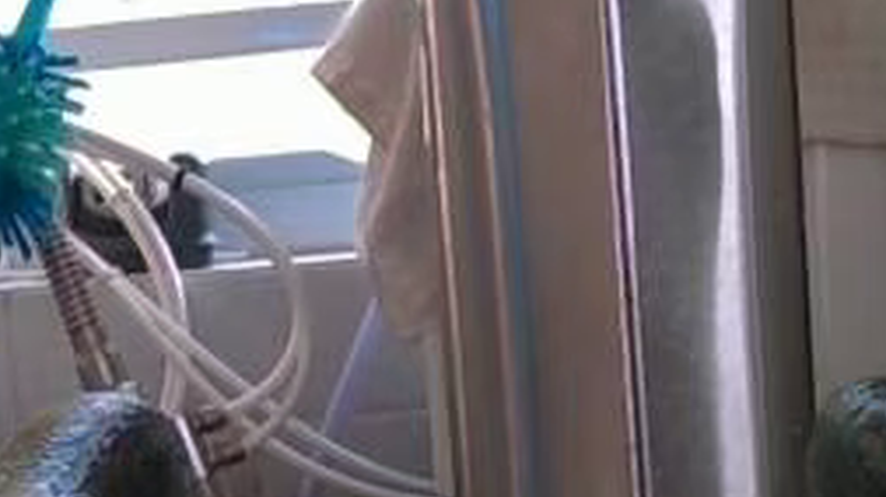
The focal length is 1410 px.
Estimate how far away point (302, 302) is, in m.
0.572
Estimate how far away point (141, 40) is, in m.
0.725
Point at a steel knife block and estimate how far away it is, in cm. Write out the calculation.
Location: (607, 71)
Edges: (451, 306), (803, 281)
Apparent span = sqrt((803 - 451)^2 + (306 - 281)^2) = 353 px
Real span ≈ 10.1 cm
Depth = focal length * real span / apparent span = 1410 * 10.1 / 353 = 40.3 cm
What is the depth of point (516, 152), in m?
0.397
